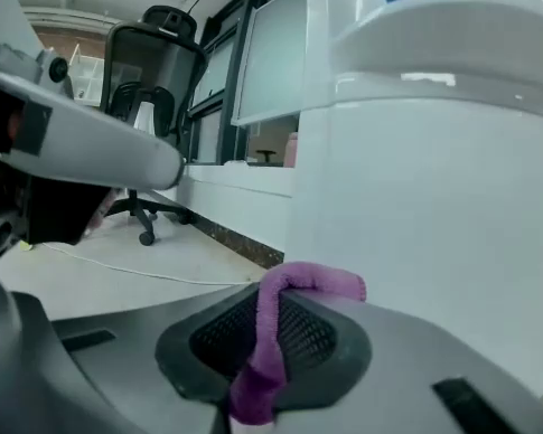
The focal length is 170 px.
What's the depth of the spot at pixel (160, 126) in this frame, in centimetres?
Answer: ~61.7 centimetres
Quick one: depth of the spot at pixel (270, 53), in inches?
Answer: ~34.8 inches
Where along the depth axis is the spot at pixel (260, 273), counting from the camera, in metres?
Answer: ~0.590 metres
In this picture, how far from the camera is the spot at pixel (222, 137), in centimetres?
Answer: ~114.7 centimetres
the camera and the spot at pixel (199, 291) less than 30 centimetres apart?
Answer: No
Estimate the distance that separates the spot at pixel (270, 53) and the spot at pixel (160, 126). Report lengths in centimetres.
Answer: ~95.2 centimetres
